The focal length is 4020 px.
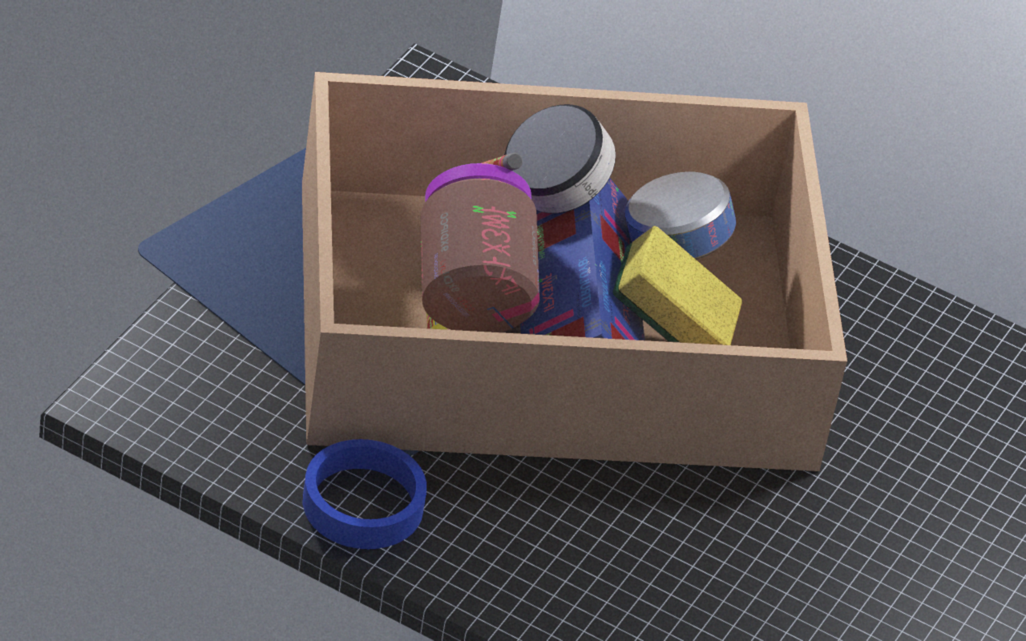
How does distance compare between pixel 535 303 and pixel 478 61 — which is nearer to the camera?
pixel 535 303

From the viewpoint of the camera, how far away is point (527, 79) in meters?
3.67

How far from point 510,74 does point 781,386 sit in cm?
71.2

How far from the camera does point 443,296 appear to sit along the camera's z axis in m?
3.06

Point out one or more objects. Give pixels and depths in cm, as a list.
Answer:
- sponge (676, 292): 311.4 cm

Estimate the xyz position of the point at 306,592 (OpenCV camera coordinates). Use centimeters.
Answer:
(-20.6, 27.2, 401.5)

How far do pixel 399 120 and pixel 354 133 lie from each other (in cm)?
3.8

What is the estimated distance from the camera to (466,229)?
3.06 meters

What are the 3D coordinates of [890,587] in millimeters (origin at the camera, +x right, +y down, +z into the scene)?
(287, 203, 3045)

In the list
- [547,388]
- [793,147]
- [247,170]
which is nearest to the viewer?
[547,388]

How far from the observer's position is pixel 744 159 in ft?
10.78

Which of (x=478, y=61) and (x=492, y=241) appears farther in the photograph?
(x=478, y=61)

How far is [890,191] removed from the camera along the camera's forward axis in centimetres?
352.9

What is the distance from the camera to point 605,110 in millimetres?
3241

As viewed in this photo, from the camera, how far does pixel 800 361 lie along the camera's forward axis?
304.0 cm

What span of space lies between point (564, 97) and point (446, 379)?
310 millimetres

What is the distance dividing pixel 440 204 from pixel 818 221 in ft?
1.00

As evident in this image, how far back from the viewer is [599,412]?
3.07 meters
